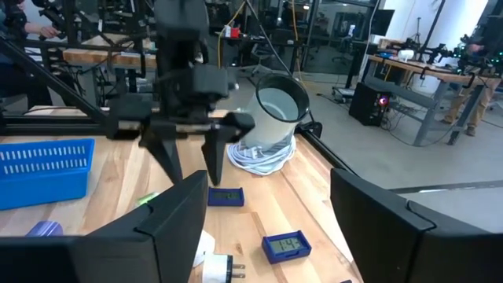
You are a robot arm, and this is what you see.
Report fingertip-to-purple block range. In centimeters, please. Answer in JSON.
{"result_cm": 34.5}
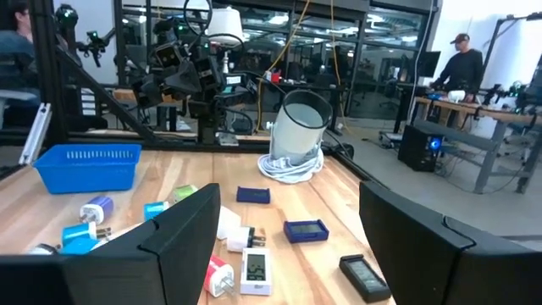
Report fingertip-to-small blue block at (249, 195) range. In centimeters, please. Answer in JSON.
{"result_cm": 40.7}
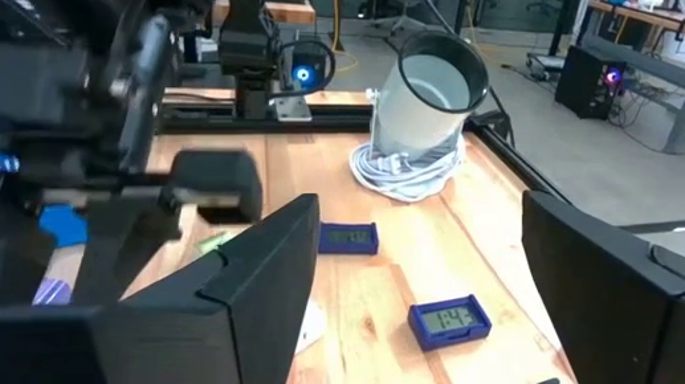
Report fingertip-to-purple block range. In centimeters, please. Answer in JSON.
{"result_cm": 34.4}
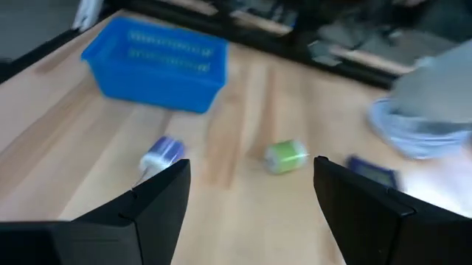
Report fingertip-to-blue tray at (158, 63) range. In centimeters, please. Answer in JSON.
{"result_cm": 30.0}
